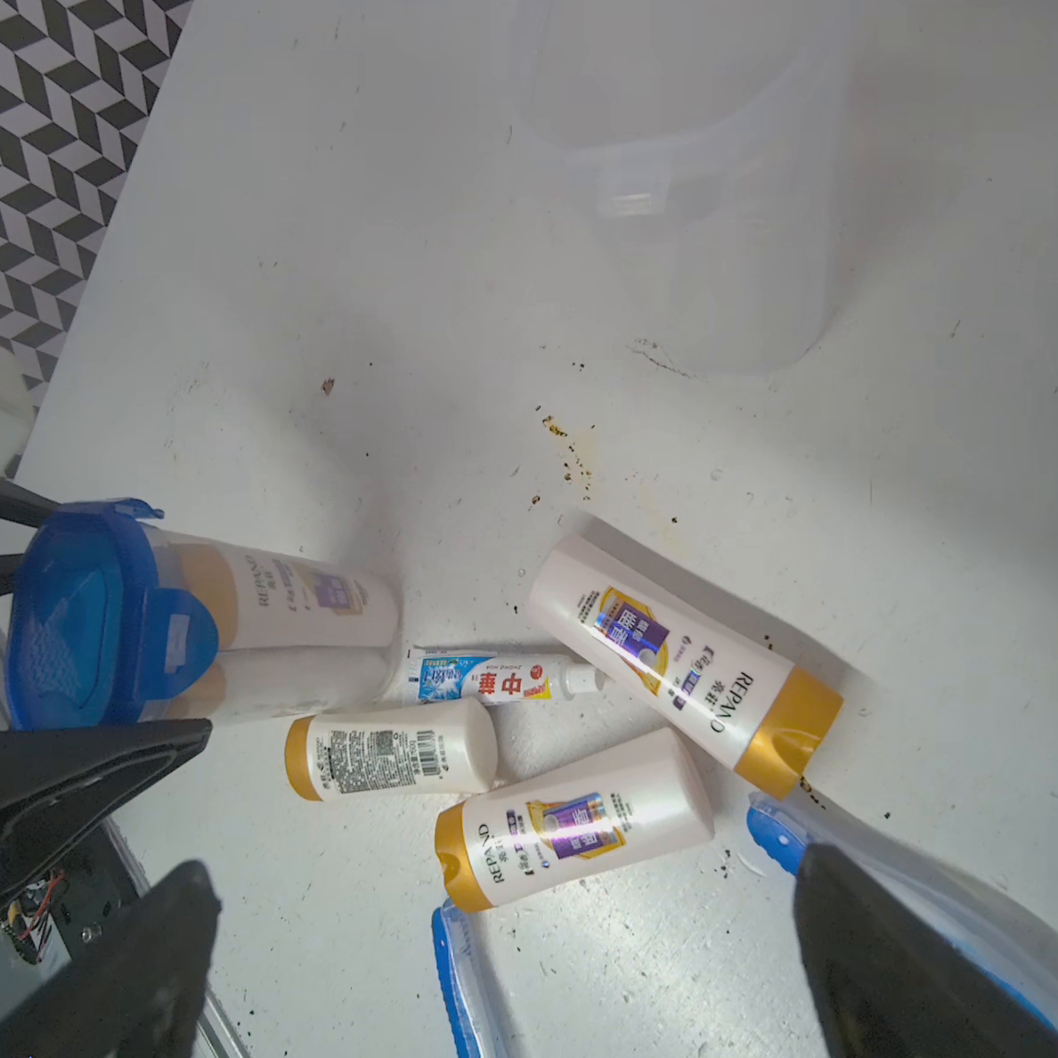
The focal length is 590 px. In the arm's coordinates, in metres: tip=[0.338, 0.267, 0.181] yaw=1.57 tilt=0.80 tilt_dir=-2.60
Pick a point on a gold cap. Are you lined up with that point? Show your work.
Gold cap: pixel (793, 729)
Spot straight below the gripper: (656, 770)
Error right in the picture ~ 0.046 m
Error up in the picture ~ 0.015 m
Picture right, in the arm's axes = (cos(yaw), sin(yaw)) = (cos(1.57), sin(1.57)) = (0.001, 1.000)
Picture up, in the arm's axes = (-sin(yaw), cos(yaw)) = (-1.000, 0.001)
Move = error right * picture right + error up * picture up = 0.046 * (0.001, 1.000) + 0.015 * (-1.000, 0.001) = (-0.015, 0.046) m
Goal = tip + move = (0.338, 0.267) + (-0.015, 0.046) = (0.323, 0.313) m
Length of the move = sqrt((-0.015)**2 + 0.046**2) = 0.048 m
Lined up (within 0.02 m)? 0.048 >= 0.02, so no
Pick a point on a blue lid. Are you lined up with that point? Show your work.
Blue lid: pixel (116, 640)
Spot straight below the gripper: (656, 770)
Error right in the picture ~ -0.138 m
Error up in the picture ~ 0.040 m
Picture right, in the arm's axes = (cos(yaw), sin(yaw)) = (cos(1.57), sin(1.57)) = (0.001, 1.000)
Picture up, in the arm's axes = (-sin(yaw), cos(yaw)) = (-1.000, 0.001)
Move = error right * picture right + error up * picture up = -0.138 * (0.001, 1.000) + 0.040 * (-1.000, 0.001) = (-0.040, -0.138) m
Goal = tip + move = (0.338, 0.267) + (-0.040, -0.138) = (0.298, 0.129) m
Length of the move = sqrt((-0.040)**2 + (-0.138)**2) = 0.144 m
Lined up (within 0.02 m)? 0.144 >= 0.02, so no
